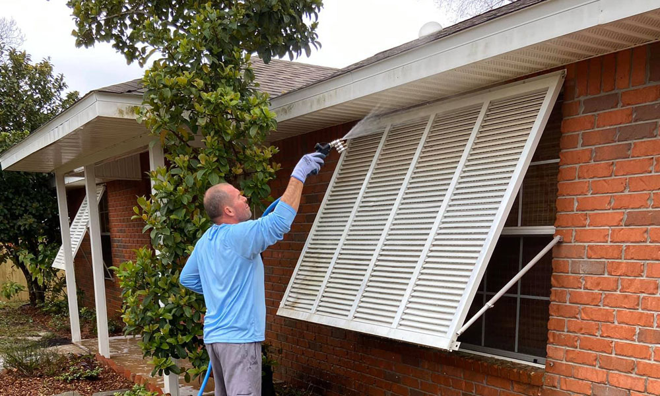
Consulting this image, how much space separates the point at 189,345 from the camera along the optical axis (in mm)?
4152

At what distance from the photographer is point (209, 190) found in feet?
10.2

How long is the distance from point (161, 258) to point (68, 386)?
9.30 ft

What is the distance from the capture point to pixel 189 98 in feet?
13.0

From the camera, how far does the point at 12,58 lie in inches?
446

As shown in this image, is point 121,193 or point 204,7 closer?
point 204,7

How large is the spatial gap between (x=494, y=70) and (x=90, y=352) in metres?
6.77

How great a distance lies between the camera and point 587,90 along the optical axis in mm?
3016

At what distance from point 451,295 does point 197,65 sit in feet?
8.78

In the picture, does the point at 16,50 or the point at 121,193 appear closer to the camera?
the point at 121,193

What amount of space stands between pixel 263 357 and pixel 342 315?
137cm

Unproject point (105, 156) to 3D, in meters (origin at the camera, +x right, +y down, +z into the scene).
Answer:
(-2.90, -0.54, 6.21)

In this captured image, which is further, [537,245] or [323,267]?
[323,267]

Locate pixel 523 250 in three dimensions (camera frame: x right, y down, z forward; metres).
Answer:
(1.45, 0.39, 3.60)

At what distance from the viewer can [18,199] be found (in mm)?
9805

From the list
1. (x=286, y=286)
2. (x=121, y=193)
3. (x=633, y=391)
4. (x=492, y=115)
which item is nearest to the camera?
(x=633, y=391)

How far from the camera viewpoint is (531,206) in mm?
3566

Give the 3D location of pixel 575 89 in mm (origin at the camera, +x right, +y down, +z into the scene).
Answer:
(1580, -698, 3080)

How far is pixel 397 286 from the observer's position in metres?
3.49

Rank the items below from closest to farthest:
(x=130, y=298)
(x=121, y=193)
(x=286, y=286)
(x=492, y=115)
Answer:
(x=492, y=115) → (x=130, y=298) → (x=286, y=286) → (x=121, y=193)

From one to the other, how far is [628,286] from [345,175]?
7.97 ft

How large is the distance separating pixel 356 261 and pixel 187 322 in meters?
1.53

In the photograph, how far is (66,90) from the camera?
12.2 metres
